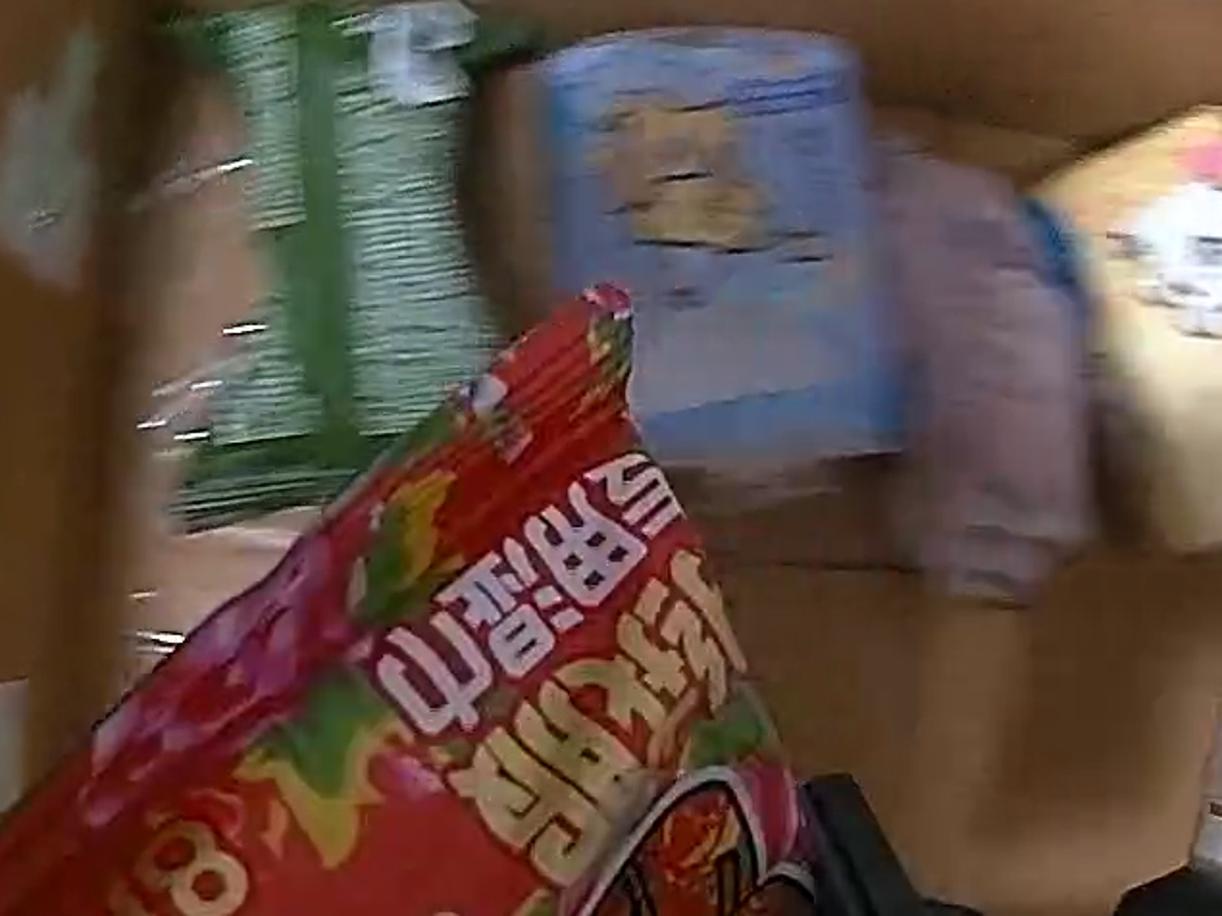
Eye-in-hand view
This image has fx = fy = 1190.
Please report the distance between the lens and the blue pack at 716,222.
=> 0.237 meters
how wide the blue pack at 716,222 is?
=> 0.069 meters
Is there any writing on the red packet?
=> Yes, large characters.
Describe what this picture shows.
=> A red packet with large white and yellow characters is in the foreground, with a green and white pack, a blue pack and other blurry items on a brown surface behind it.
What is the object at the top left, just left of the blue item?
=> A green and white striped pack.
